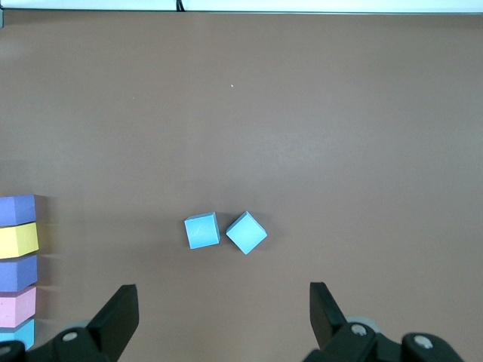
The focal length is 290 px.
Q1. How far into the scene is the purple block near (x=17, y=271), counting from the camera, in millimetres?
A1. Looks like 599 millimetres.

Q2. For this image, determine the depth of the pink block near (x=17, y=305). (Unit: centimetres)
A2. I'd estimate 59.7 centimetres.

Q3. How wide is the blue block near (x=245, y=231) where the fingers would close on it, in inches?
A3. 2.4 inches

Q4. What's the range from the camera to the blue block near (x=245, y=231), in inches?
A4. Its depth is about 23.7 inches.

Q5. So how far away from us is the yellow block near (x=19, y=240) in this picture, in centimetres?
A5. The camera is 60.0 centimetres from the yellow block near (x=19, y=240).

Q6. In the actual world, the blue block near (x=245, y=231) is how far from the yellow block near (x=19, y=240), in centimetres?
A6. About 47.0 centimetres.

